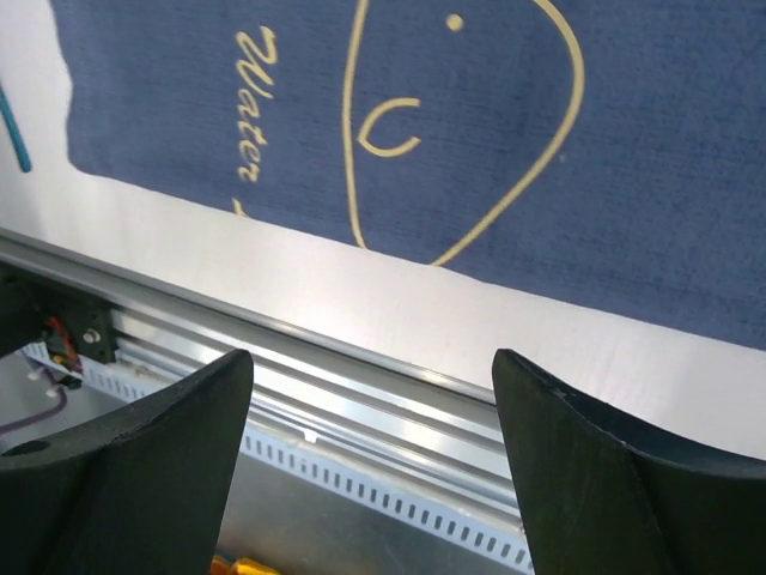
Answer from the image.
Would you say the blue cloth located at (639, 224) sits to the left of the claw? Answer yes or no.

no

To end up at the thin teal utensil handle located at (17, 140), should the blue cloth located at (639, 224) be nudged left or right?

left

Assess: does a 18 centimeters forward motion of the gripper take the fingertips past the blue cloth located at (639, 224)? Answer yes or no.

yes

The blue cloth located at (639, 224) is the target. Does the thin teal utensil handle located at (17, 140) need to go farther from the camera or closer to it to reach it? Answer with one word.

closer

